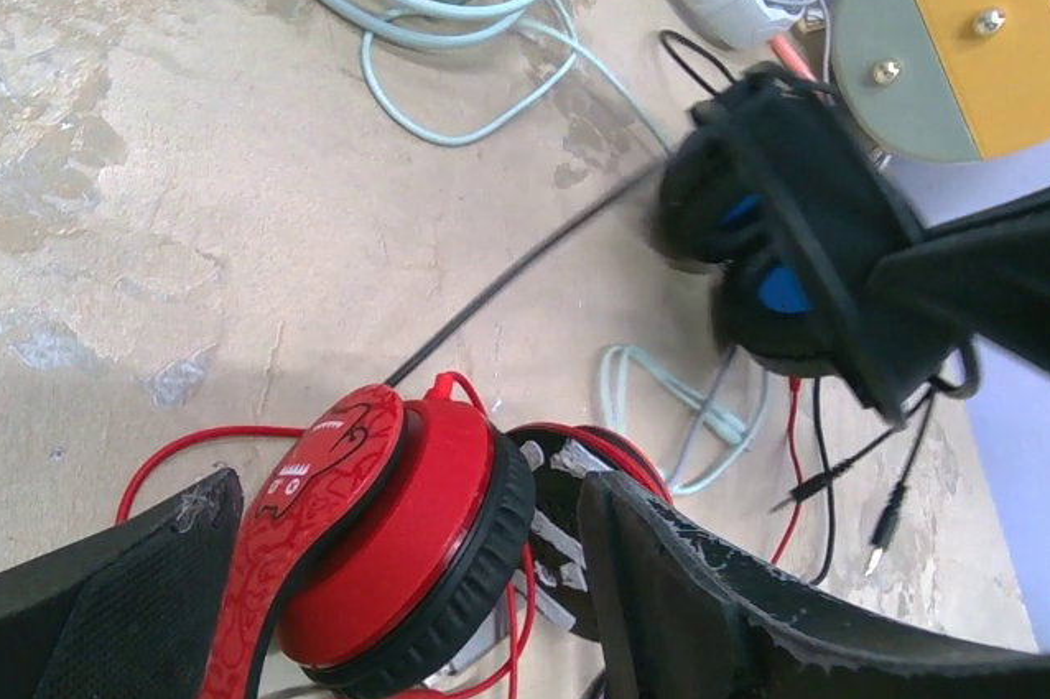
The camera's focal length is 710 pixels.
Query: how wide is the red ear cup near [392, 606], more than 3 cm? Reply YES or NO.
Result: YES
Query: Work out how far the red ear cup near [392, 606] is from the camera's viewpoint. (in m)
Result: about 0.167 m
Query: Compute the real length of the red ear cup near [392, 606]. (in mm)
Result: about 77 mm
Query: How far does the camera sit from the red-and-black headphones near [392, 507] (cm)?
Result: about 17.4 cm
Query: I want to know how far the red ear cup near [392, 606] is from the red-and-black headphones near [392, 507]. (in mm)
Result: about 23 mm
